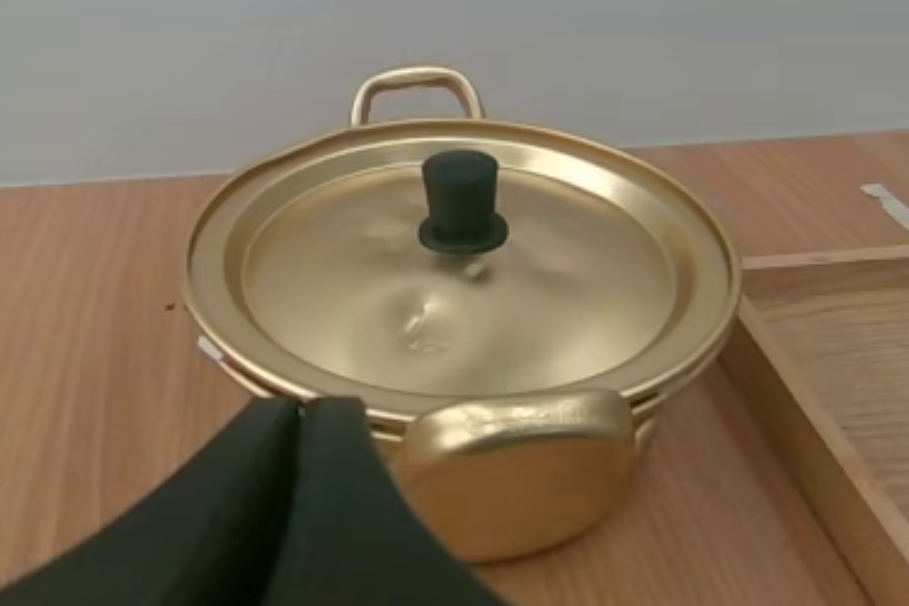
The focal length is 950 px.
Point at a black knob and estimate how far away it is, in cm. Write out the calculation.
Location: (464, 224)
Opposite edges: (464, 151), (464, 253)
Span in the image = 253 - 151 = 102 px
Real span ≈ 3.2 cm
Depth = focal length * real span / span in the image = 950 * 3.2 / 102 = 29.8 cm
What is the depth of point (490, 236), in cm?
29.4
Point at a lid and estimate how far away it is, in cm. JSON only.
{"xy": [415, 267], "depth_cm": 28.6}
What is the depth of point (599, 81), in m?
0.501
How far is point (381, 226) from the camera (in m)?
0.310
